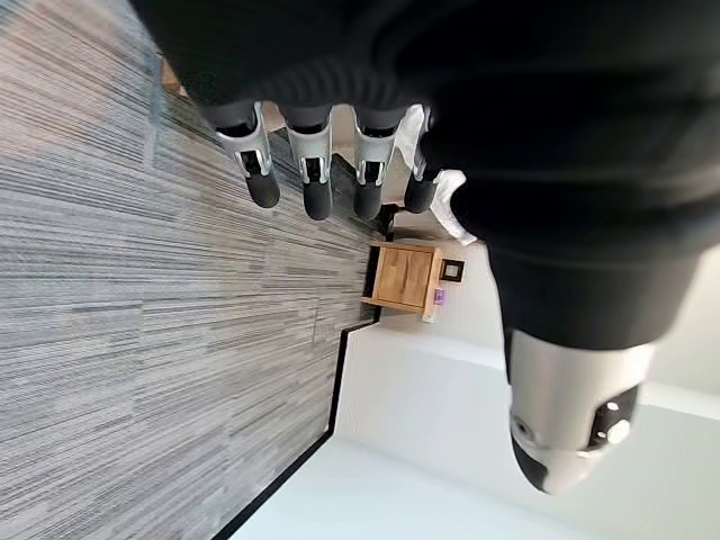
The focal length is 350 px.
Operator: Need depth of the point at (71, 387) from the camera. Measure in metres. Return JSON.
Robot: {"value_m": 0.62}
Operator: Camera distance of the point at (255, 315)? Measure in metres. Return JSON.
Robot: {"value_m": 1.04}
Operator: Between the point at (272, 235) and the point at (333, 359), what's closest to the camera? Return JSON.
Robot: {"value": "point at (272, 235)"}
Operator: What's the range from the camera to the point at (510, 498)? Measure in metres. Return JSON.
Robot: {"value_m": 1.63}
